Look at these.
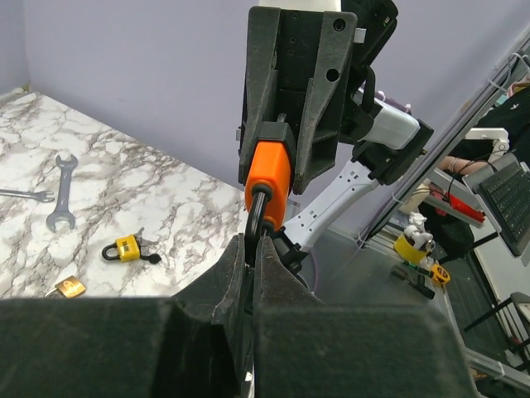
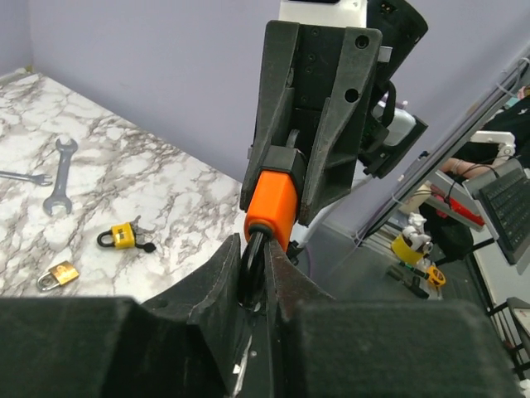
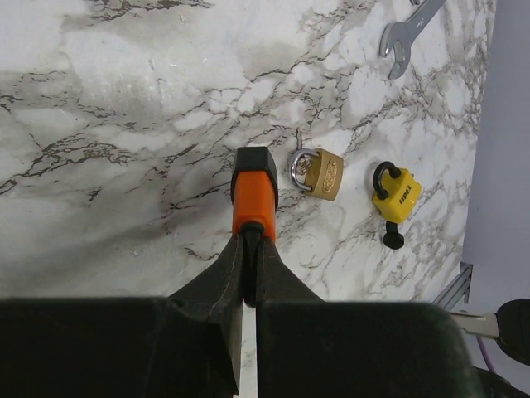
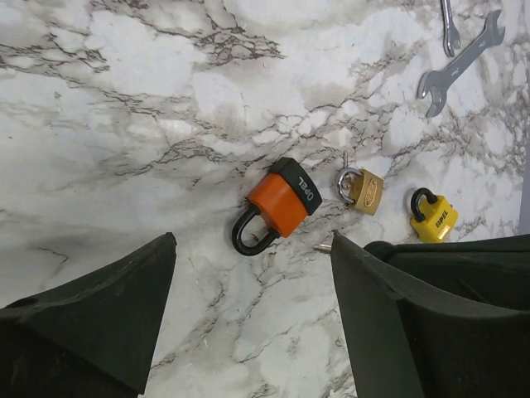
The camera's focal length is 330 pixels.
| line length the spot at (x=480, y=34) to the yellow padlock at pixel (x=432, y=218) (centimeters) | 25.4 |
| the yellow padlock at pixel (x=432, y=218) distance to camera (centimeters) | 35.0 |
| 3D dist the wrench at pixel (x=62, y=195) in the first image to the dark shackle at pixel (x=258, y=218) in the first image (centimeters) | 67.8 |
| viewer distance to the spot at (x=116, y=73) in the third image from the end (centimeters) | 85.6 |
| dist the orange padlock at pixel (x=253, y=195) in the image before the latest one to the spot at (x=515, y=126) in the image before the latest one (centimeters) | 61.6 |
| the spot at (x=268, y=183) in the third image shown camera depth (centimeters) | 15.0 |
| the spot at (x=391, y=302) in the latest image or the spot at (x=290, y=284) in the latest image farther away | spot at (x=290, y=284) in the latest image |
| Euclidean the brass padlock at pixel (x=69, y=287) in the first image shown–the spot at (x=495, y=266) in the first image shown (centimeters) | 302.8 |
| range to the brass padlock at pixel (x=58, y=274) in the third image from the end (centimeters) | 53.9 |
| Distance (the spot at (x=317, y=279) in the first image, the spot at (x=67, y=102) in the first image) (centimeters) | 84.8 |
